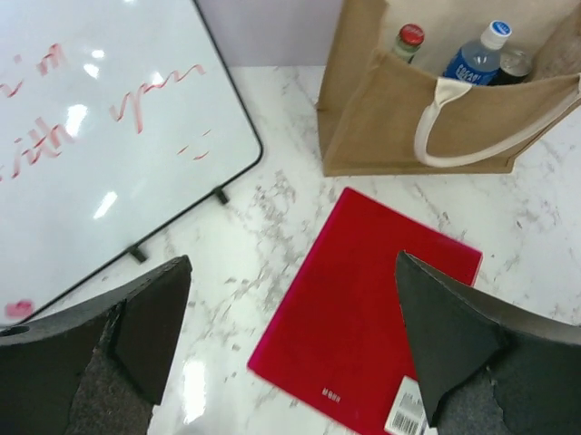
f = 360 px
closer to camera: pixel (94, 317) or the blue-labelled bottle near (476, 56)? pixel (94, 317)
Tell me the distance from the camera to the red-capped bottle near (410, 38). approximately 15.0 inches
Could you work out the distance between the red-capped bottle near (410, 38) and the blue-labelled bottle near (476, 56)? approximately 6.5 inches
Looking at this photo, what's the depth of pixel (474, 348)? approximately 3.2 inches
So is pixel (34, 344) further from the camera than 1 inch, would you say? yep
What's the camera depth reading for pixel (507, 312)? approximately 3.3 inches
